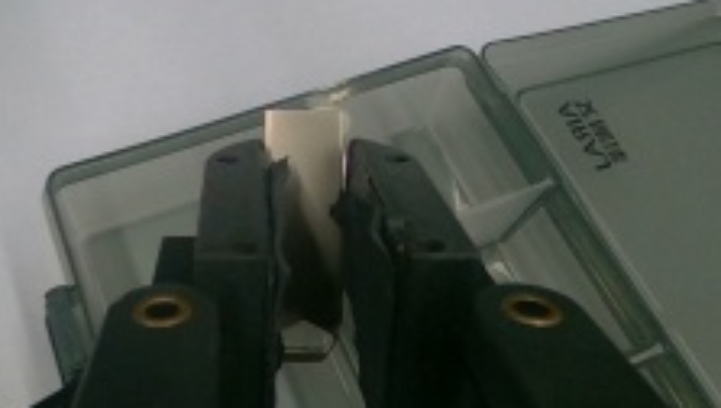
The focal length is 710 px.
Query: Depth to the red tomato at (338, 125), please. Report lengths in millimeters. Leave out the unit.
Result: no red tomato visible
Query: Does this frame include the small pale divider plate? Return a boolean.
Result: true
